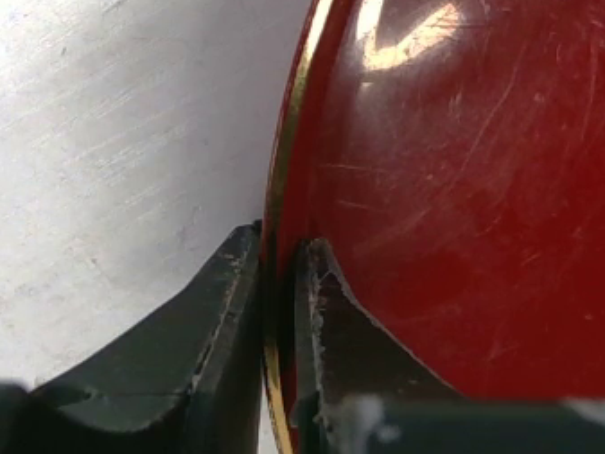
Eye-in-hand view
- i need the depth for the surface at [318, 103]
[millimeters] Answer in a sentence.
- Relative to the camera, the surface at [318, 103] sits at a depth of 133 mm.
- Guess how far the surface at [259, 235] is from the lens. [millimeters] Answer in a sentence.
- The distance between the lens and the surface at [259, 235] is 139 mm.
- Is the camera closer to the surface at [356, 275] than to the surface at [526, 445]?
- Nope
- From this vantage point, how far off is the surface at [295, 17]? [millimeters] Answer in a sentence.
- In this image, the depth of the surface at [295, 17] is roughly 133 mm.
- How far back from the lens is the surface at [316, 261]? [millimeters] Answer in a sentence.
- The estimated depth of the surface at [316, 261] from the camera is 125 mm.
- Depth reading at the surface at [438, 214]? [millimeters] Answer in a sentence.
- In this image, the depth of the surface at [438, 214] is roughly 150 mm.
